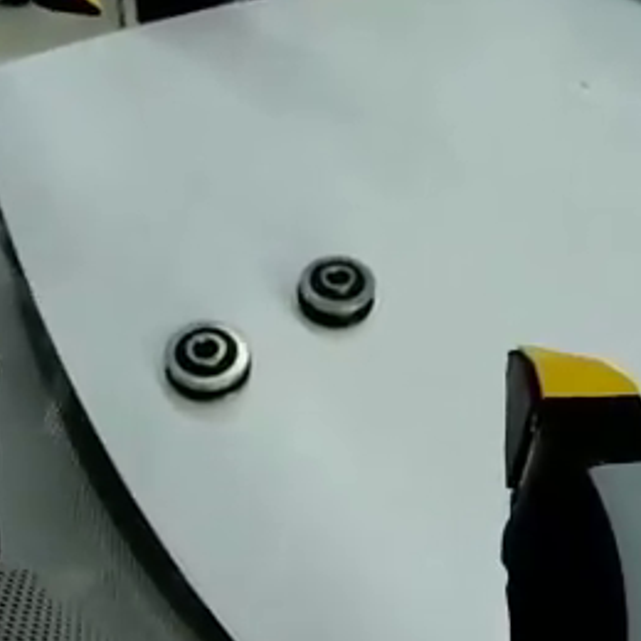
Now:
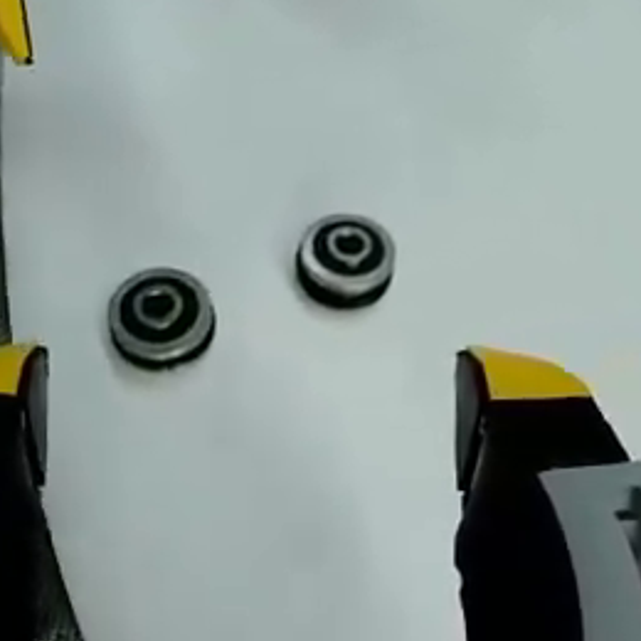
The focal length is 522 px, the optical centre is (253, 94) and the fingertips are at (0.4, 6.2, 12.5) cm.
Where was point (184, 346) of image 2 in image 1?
[231, 378]
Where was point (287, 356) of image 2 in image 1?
[308, 375]
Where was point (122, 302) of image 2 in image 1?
[175, 349]
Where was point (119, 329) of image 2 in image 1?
[176, 370]
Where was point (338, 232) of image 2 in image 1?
[328, 270]
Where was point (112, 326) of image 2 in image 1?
[167, 368]
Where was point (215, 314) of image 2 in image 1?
[249, 349]
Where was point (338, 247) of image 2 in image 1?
[330, 281]
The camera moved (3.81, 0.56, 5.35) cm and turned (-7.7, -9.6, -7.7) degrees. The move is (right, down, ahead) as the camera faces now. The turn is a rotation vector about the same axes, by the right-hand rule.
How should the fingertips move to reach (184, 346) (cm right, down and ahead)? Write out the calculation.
Match in image 1: (231, 378)
Lens distortion: significant, but it mostly cancels in the depth
Without the rotation = (231, 378) rotated by (7.7, 9.6, 7.7) degrees = (286, 294)
Parallax in x = 286 − 184 = 102 px
Pixels from centre = 286 − 253 = 33 px
Depth = (focal length × move right − pixels from centre × move ahead) / parallax = (522 × 3.81 − 33 × 5.35) / 102 = (1988.82 − 176.55) / 102 = 1812.27 / 102 = 17.8 cm
Right of the camera ≈ -2.6 cm
Down from the camera ≈ 9.5 cm
From the fingertips = (right, down, depth) − fingertips = (-2.6, 9.5, 17.8) − (0.4, 6.2, 12.5) = (-3.0, 3.3, 5.3) cm
Would the fingertips close on that exact spot? no
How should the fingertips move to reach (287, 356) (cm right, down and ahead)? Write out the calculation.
Match in image 1: (308, 375)
Lens distortion: significant, but it mostly cancels in the depth
Without the rotation = (308, 375) rotated by (7.7, 9.6, 7.7) degrees = (360, 306)
Parallax in x = 360 − 287 = 73 px
Pixels from centre = 360 − 253 = 107 px
Depth = (focal length × move right − pixels from centre × move ahead) / parallax = (522 × 3.81 − 107 × 5.35) / 73 = (1988.82 − 572.45) / 73 = 1416.37 / 73 = 19.4 cm
Right of the camera ≈ 1.4 cm
Down from the camera ≈ 10.7 cm
From the fingertips = (right, down, depth) − fingertips = (1.4, 10.7, 19.4) − (0.4, 6.2, 12.5) = (1.0, 4.5, 6.9) cm
Would the fingertips close on that exact spot? no
